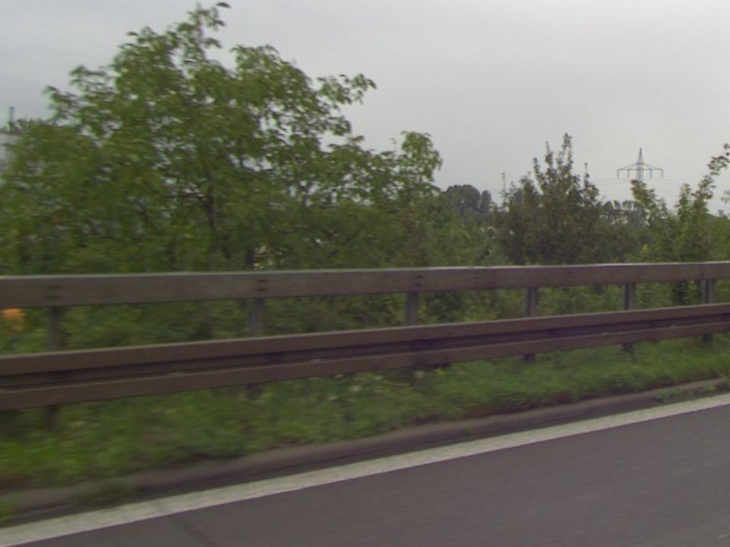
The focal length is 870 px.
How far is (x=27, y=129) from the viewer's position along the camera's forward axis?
11511 millimetres

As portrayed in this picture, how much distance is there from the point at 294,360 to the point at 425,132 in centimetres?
814

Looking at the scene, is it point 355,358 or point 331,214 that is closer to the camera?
point 355,358

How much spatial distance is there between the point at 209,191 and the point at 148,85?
152 cm

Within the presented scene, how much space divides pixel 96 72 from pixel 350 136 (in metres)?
3.64

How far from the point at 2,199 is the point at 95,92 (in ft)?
6.32

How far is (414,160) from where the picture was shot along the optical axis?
43.0ft

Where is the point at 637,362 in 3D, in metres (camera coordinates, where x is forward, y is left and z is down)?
(7.90, -2.55, 0.82)

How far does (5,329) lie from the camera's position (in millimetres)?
9856

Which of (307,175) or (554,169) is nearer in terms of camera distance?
(307,175)

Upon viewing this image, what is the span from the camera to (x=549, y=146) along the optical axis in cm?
2104

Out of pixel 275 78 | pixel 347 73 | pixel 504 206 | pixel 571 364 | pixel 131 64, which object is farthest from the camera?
pixel 504 206

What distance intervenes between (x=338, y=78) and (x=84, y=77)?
11.2 ft

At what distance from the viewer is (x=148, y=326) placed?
28.7 ft

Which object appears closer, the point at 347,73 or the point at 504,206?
the point at 347,73

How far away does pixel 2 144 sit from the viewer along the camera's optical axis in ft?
38.8

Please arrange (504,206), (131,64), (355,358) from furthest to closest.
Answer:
(504,206), (131,64), (355,358)

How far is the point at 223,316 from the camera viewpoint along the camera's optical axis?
8.60m

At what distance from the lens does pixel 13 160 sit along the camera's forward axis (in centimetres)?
1150

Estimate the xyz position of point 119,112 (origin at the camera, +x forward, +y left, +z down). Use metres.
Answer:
(10.67, 2.78, -1.82)

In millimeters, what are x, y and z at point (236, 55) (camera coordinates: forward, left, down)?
(13243, 1853, -3115)

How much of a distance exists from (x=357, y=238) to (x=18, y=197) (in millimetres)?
3922

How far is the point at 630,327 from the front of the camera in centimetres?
800
